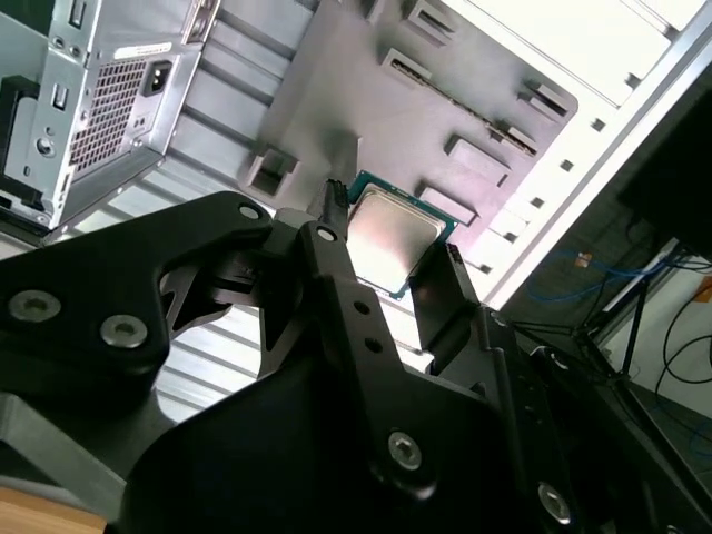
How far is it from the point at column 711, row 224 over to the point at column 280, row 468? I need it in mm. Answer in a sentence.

The estimated distance from the point at column 280, row 468 to the point at column 711, row 224 is 1254 millimetres.

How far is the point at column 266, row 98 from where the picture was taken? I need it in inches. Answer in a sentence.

From the lens, the point at column 266, row 98 is about 14.2 inches away.

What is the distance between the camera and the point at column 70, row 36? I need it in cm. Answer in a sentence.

Measured from the camera, the point at column 70, row 36 is 18.4 centimetres away.

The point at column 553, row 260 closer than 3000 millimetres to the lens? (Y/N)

Y

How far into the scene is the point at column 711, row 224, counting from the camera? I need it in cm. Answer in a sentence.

The range from the camera to the point at column 711, row 224 is 99.6 centimetres.

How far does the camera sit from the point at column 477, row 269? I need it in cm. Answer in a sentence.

In this image, the depth of the point at column 477, row 269 is roughly 43.8 centimetres.

